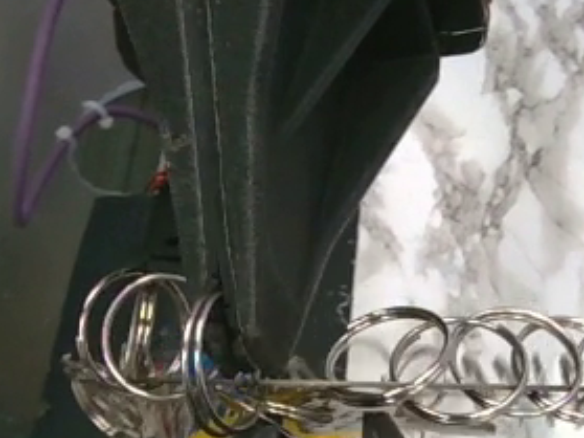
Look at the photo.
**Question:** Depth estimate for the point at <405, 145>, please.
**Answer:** 0.502 m

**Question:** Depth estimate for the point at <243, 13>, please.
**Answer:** 0.127 m

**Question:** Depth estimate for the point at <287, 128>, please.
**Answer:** 0.136 m

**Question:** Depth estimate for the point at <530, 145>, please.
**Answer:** 0.484 m

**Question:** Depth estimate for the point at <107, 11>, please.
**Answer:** 0.629 m

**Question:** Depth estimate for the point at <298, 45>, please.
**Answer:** 0.143 m

